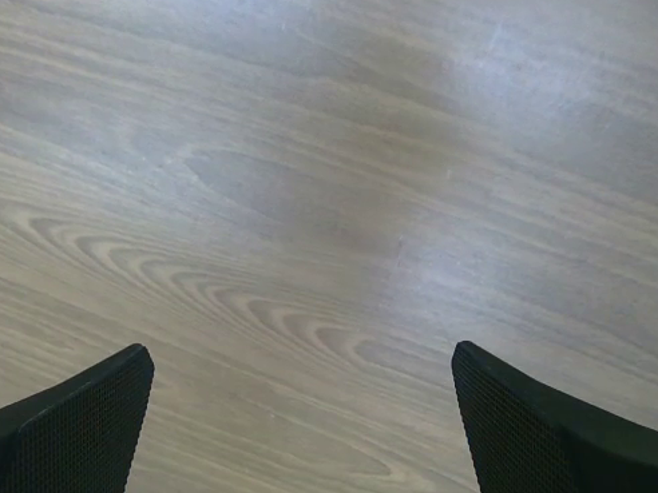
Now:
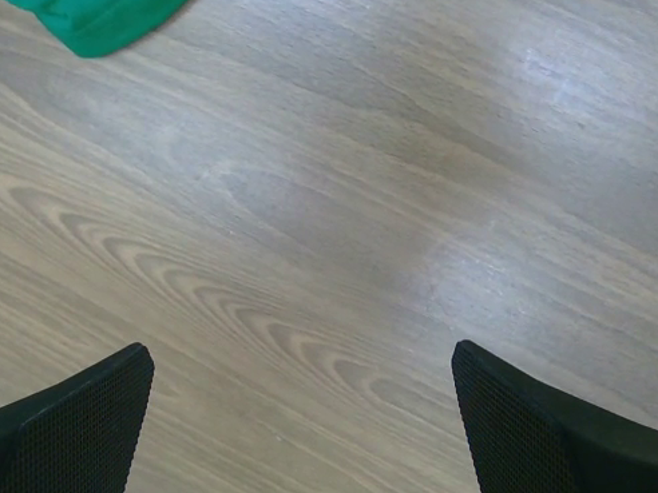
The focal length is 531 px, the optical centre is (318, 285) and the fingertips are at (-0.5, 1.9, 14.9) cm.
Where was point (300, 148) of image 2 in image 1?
[257, 123]
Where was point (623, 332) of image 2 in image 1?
[586, 261]
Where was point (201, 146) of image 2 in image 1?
[161, 133]
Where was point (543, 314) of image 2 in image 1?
[509, 255]
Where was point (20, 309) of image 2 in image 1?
[0, 322]
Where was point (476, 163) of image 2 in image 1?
[425, 115]
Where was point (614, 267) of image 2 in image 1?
[569, 200]
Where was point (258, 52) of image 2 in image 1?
[205, 34]
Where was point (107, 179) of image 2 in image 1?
[72, 178]
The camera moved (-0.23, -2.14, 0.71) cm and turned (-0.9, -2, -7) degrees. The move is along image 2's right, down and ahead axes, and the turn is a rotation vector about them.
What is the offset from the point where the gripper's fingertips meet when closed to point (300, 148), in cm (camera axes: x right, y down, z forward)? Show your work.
Match in image 1: (257, 123)
Lens distortion: small
Without the rotation = (257, 123) rotated by (0.9, 2, 7) degrees = (296, 109)
Shift in y = 109 - 148 = -39 px
Pixels from centre = 109 - 285 = -176 px
Depth = (focal length · move down - pixels from centre · move ahead) / shift = (531 · (-2.14) - (-176) · 0.71) / (-39) = (-1136.34 - (-124.96)) / (-39) = -1011.38 / (-39) = 25.9 cm
Right of the camera = (x - centre x) · depth / focal length = (300 - 318) · 25.9 / 531 = -0.9 cm
Down from the camera = (y - centre y) · depth / focal length = (148 - 285) · 25.9 / 531 = -6.7 cm
Offset = (right, down, depth) - fingertips = (-0.9, -6.7, 25.9) - (-0.5, 1.9, 14.9) = (-0.4, -8.6, 11.0) cm
Between the fingers? no
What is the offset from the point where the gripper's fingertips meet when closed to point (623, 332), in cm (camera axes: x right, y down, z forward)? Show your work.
Match in image 1: (586, 261)
Lens distortion: small
Without the rotation = (586, 261) rotated by (0.9, 2, 7) degrees = (611, 287)
Shift in y = 287 - 332 = -45 px
Pixels from centre = 287 - 285 = 2 px
Depth = (focal length · move down - pixels from centre · move ahead) / shift = (531 · (-2.14) - 2 · 0.71) / (-45) = (-1136.34 - 1.42) / (-45) = -1137.76 / (-45) = 25.3 cm
Right of the camera ≈ 14.7 cm
Down from the camera ≈ 2.2 cm
Offset = (right, down, depth) - fingertips = (14.7, 2.2, 25.3) - (-0.5, 1.9, 14.9) = (15.2, 0.3, 10.4) cm
Between the fingers? no
